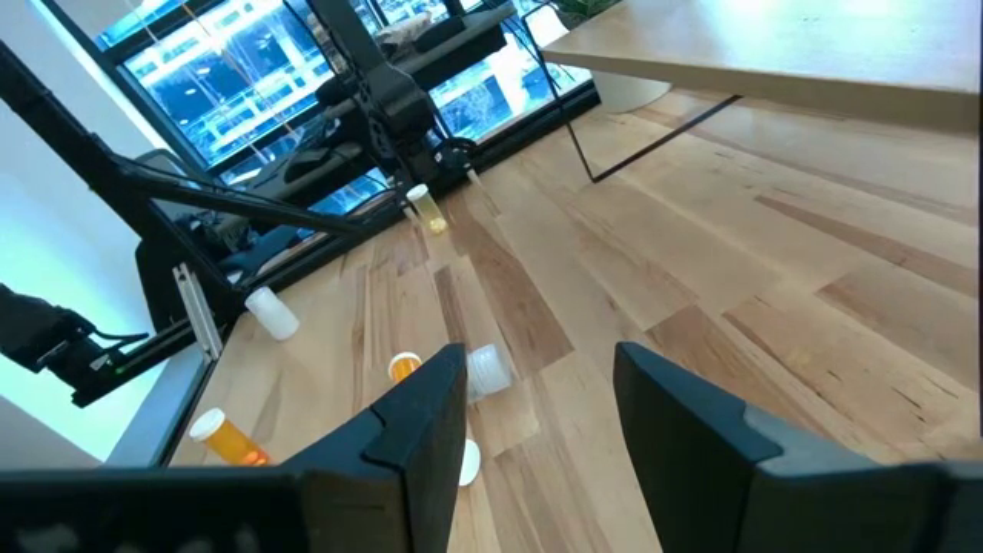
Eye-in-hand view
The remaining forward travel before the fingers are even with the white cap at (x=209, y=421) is 22.4cm.
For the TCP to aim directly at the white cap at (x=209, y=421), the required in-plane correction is 23.9cm left and 18.4cm down.
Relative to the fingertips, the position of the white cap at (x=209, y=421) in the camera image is lower.
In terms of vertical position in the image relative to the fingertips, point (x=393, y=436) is further down.
